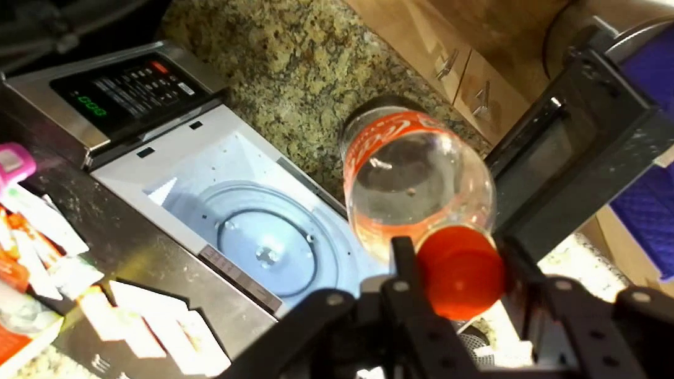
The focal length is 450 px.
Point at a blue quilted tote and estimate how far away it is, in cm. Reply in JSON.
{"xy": [657, 217], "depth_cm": 49.5}
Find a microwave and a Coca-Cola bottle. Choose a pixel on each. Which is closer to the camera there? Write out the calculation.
Microwave: pixel (182, 253), depth ≈ 44.9 cm
Coca-Cola bottle: pixel (410, 179), depth ≈ 21.1 cm
Compare the depths: 21.1 < 44.9
Closer to the camera: Coca-Cola bottle
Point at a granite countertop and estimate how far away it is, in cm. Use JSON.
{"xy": [286, 80], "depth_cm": 65.7}
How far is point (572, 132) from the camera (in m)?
0.42
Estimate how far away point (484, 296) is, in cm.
15.5
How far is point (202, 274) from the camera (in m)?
0.46
